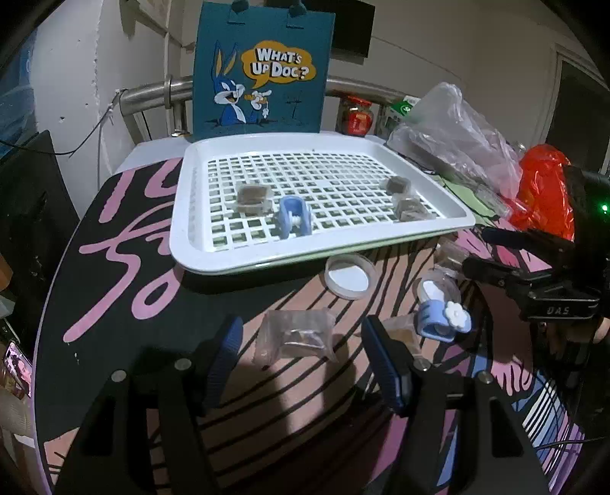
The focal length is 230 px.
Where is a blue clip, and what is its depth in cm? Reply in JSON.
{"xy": [293, 206], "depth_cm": 19.5}
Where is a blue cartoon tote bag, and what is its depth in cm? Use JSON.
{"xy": [261, 61], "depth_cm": 31.9}
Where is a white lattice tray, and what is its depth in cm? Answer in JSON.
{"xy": [337, 172], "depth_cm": 30.1}
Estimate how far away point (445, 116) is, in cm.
34.6
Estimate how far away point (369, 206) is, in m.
0.245
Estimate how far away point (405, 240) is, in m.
0.180
